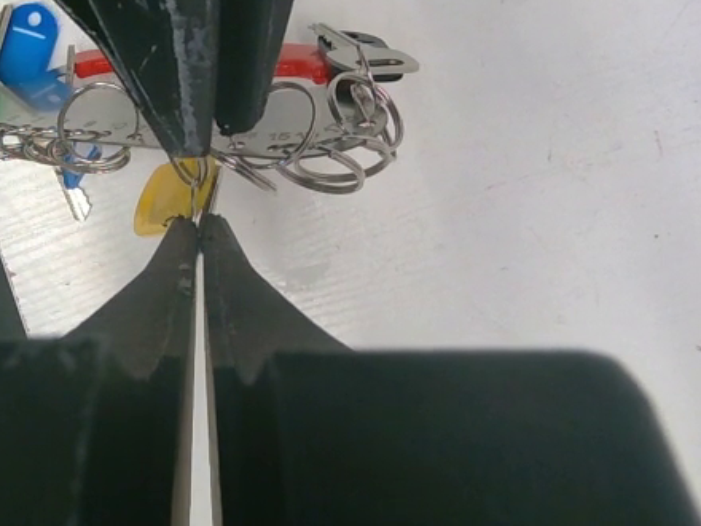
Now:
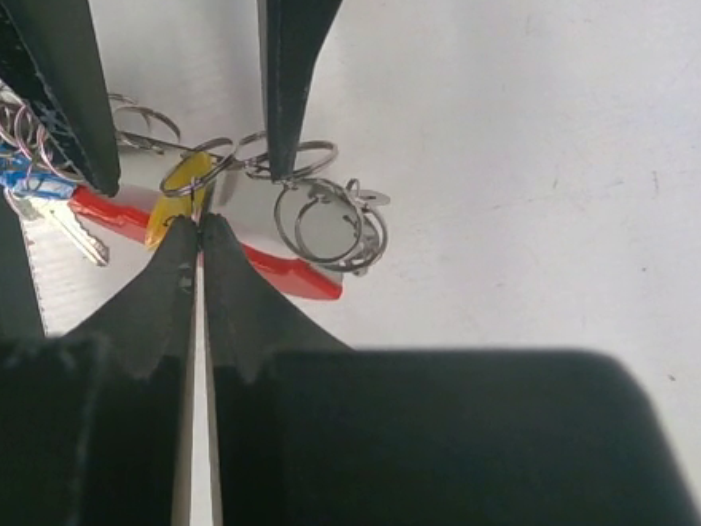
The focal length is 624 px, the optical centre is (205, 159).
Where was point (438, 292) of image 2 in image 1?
[438, 282]
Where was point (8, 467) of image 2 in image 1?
on the gripper
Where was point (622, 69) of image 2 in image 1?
[608, 27]
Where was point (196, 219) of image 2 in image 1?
on the gripper
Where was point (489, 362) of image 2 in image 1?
on the gripper
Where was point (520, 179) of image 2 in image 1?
[511, 155]
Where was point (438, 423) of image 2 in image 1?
on the gripper
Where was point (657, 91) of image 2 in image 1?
[648, 47]
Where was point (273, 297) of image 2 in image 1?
on the gripper
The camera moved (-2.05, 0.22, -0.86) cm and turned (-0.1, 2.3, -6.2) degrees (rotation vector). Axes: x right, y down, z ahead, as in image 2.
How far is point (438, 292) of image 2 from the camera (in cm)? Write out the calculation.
Same point in image 1: (438, 282)
Lens distortion: small
Without the rotation = (438, 282) rotated by (0.1, -2.3, 6.2) degrees = (396, 302)
Parallax in x = 396 - 438 = -42 px
Pixels from centre = 396 - 205 = 191 px
Depth = (focal length · move right - pixels from centre · move ahead) / parallax = (624 · (-2.05) - 191 · (-0.86)) / (-42) = (-1279.2 - (-164.26)) / (-42) = -1114.94 / (-42) = 26.5 cm
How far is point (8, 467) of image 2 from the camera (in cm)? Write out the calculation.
Same point in image 1: it moves with the camera, so can't triangulate
Depth ≈ 3.0 cm
